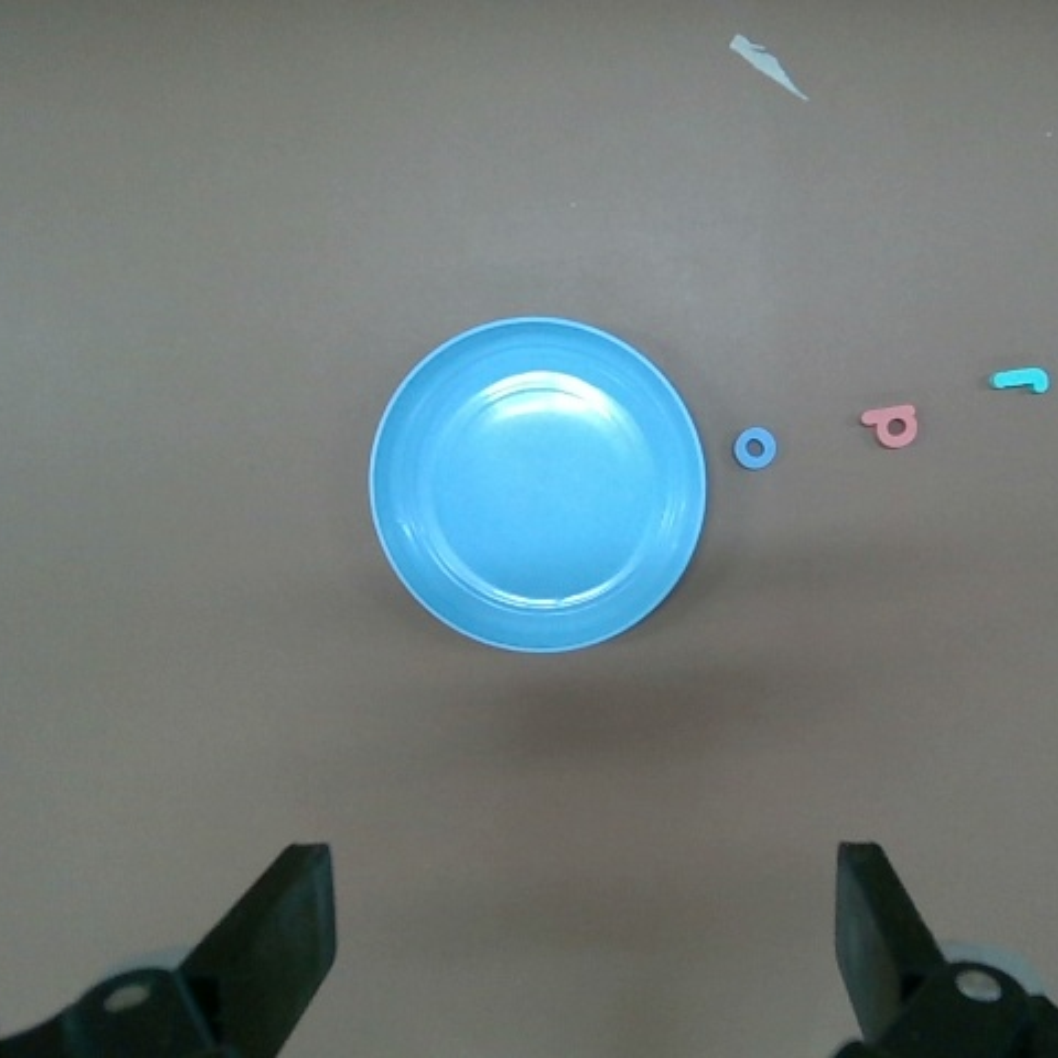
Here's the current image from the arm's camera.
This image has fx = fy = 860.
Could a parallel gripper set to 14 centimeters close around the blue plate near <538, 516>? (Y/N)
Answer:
N
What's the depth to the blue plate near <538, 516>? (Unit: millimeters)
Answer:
Depth: 523 millimeters.
